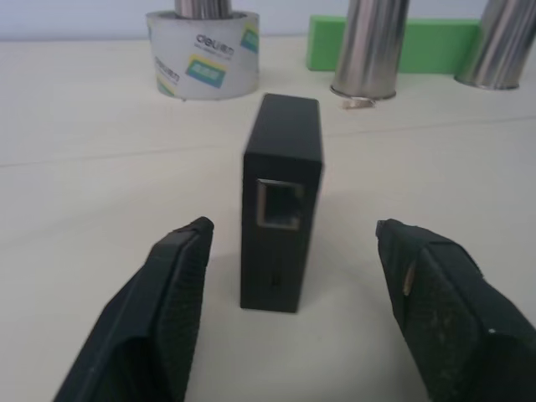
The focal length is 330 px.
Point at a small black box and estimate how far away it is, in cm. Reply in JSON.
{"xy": [283, 150], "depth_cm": 8.4}
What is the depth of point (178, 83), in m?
0.282
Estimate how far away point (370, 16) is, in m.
0.267
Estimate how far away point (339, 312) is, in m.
0.109
